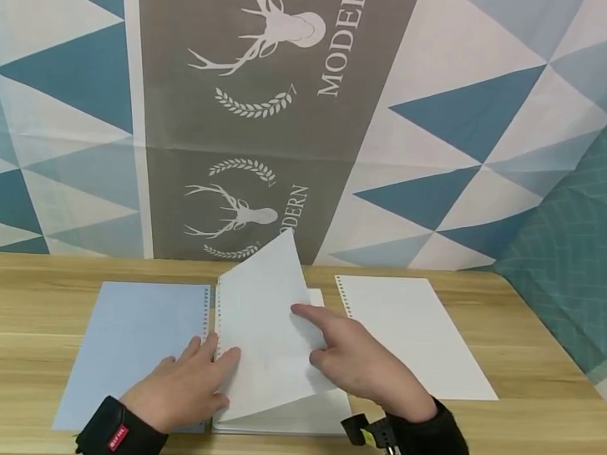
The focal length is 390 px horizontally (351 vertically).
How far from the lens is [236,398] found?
18.46 inches

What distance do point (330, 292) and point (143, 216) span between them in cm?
35.3

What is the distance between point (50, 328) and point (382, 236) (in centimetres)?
56.1

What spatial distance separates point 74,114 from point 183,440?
1.569ft

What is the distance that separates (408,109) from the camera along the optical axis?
1.776 ft

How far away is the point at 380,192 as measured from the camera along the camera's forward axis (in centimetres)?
63.5

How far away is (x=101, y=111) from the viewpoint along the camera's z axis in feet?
1.55

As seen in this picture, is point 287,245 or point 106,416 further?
point 287,245

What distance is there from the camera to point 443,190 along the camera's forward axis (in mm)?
646

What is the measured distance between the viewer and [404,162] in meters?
0.60

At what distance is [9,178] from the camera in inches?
20.12

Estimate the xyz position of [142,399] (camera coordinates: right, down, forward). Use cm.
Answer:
(-14.7, 17.8, 33.7)

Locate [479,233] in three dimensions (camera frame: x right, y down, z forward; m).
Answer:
(0.327, 0.013, 0.815)

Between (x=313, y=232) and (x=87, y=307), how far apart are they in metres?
0.39

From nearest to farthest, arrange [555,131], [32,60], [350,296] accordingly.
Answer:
1. [32,60]
2. [555,131]
3. [350,296]

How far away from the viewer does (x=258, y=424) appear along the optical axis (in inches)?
18.62

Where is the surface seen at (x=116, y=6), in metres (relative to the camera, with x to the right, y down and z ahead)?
(-0.204, -0.270, 0.400)

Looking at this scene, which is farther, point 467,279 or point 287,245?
point 467,279

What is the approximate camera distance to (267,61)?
46.7 centimetres

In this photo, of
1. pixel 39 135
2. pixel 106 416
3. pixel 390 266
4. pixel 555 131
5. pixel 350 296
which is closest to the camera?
pixel 106 416

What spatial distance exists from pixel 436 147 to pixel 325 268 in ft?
0.98

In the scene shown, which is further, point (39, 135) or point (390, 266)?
point (390, 266)

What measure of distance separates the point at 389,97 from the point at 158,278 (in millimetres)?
463
